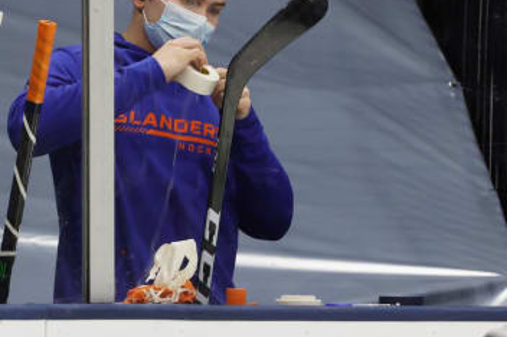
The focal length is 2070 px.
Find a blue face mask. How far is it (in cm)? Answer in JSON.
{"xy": [177, 25], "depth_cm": 413.0}
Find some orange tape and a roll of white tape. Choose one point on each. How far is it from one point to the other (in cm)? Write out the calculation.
Orange tape: at (41, 61), depth ≈ 391.6 cm
Roll of white tape: at (199, 79), depth ≈ 403.5 cm
Offset in the image plane ≈ 30.3 cm
Depth offset = 403.5 − 391.6 = 11.9 cm
Distance = √(offset in the image plane² + depth offset²) = √(30.3² + 11.9²) = 32.6 cm
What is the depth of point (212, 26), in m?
4.16
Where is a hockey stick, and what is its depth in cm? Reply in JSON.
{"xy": [232, 94], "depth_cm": 406.5}
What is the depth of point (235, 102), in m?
4.07
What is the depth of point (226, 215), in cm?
416.4
